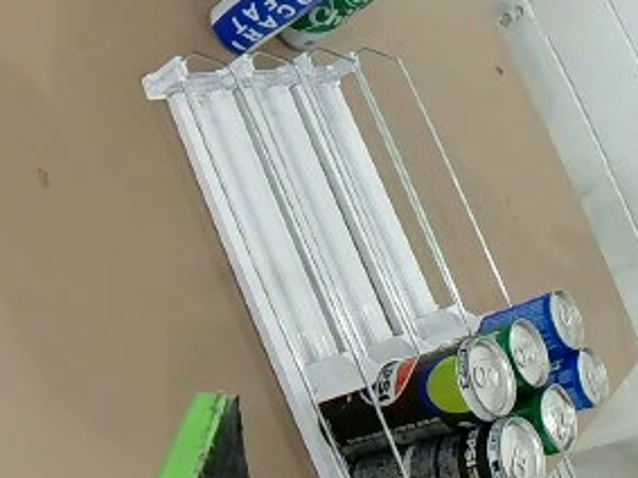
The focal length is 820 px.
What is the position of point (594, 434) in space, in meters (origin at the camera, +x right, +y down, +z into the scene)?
(0.751, 0.550, 2.132)

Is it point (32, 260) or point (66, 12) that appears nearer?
point (32, 260)

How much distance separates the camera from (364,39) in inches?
33.04

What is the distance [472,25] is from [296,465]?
698 mm

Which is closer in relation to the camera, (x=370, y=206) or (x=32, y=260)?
(x=32, y=260)

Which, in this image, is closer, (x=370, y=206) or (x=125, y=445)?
(x=125, y=445)

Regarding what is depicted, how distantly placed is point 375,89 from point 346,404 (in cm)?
37.3

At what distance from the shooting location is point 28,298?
0.464m

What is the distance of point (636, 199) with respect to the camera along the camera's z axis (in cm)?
194.7

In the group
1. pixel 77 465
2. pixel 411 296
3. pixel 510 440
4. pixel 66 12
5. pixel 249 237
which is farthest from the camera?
pixel 411 296

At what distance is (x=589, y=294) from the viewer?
103.1 cm

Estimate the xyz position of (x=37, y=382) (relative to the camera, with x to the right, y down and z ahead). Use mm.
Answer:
(-162, 85, 451)

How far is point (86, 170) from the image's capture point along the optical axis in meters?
0.527

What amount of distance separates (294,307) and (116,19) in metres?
0.257

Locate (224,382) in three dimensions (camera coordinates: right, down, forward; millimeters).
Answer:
(-65, 99, 553)

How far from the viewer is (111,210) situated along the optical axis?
1.744 feet

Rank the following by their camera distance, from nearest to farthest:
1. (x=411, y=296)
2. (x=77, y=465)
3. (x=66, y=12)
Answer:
1. (x=77, y=465)
2. (x=66, y=12)
3. (x=411, y=296)

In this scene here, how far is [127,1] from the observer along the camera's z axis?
605 millimetres

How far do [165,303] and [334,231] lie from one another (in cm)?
19.2

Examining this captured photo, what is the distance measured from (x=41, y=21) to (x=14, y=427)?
0.280 meters

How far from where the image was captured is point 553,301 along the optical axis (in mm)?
635

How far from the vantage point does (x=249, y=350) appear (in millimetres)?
580

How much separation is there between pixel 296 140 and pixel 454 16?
44.5cm
